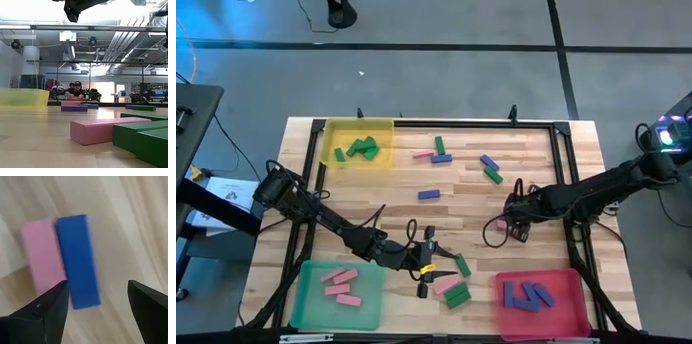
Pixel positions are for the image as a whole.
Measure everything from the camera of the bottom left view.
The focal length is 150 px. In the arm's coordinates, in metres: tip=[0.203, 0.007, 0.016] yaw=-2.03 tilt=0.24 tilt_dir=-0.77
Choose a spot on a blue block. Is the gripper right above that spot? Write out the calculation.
Blue block: pixel (78, 260)
Going straight down, the gripper lands at: (98, 279)
Offset right in the image: about -0.017 m
Offset up in the image: about 0.016 m
Image right, in the arm's axes = (cos(yaw), sin(yaw)) = (cos(-2.03), sin(-2.03)) = (-0.443, -0.896)
Image up, in the arm's axes = (-sin(yaw), cos(yaw)) = (0.896, -0.443)
Move = offset right * image right + offset up * image up = -0.017 * (-0.443, -0.896) + 0.016 * (0.896, -0.443) = (0.022, 0.008) m
Goal = tip + move = (0.203, 0.007) + (0.022, 0.008) = (0.225, 0.015) m
Length of the move = sqrt(0.022^2 + 0.008^2) = 0.023 m
Lined up (within 0.02 m)? 0.023 >= 0.02, so no
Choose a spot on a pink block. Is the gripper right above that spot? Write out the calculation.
Pink block: pixel (41, 252)
Going straight down, the gripper lands at: (98, 279)
Offset right in the image: about -0.044 m
Offset up in the image: about 0.023 m
Image right, in the arm's axes = (cos(yaw), sin(yaw)) = (cos(-2.03), sin(-2.03)) = (-0.443, -0.896)
Image up, in the arm's axes = (-sin(yaw), cos(yaw)) = (0.896, -0.443)
Move = offset right * image right + offset up * image up = -0.044 * (-0.443, -0.896) + 0.023 * (0.896, -0.443) = (0.040, 0.029) m
Goal = tip + move = (0.203, 0.007) + (0.040, 0.029) = (0.243, 0.036) m
Length of the move = sqrt(0.040^2 + 0.029^2) = 0.049 m
Lined up (within 0.02 m)? 0.049 >= 0.02, so no
